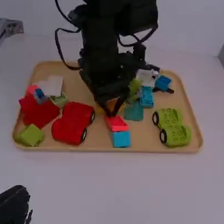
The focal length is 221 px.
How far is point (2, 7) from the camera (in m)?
0.595
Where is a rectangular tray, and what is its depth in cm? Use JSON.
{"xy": [146, 140], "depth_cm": 45.2}
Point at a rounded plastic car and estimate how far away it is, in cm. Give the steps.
Location: (70, 121)
Opposite edges: (60, 117), (86, 129)
Span in pixels = sqrt((86 - 60)^2 + (129 - 117)^2) = 29 px
Real span: about 5.6 cm
Distance = focal length * real span / span in pixels = 221 * 5.6 / 29 = 42.7 cm
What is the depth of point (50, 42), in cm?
63.8
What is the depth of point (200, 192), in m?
0.397
